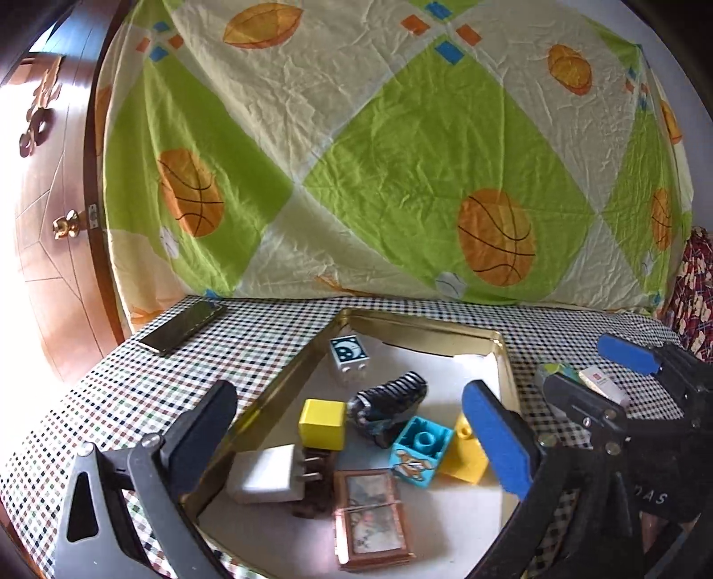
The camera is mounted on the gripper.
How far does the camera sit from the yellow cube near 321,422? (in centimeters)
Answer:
It's roughly 17.0 cm from the lens.
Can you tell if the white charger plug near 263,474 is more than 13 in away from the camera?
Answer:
no
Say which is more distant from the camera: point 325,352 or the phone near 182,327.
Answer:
The more distant is the phone near 182,327.
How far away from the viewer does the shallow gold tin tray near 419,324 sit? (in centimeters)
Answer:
31.6 cm.
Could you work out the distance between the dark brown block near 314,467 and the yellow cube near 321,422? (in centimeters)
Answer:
The distance is about 3.5 cm.
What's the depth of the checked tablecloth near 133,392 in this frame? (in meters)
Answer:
The camera is 0.235 m from the checked tablecloth near 133,392.
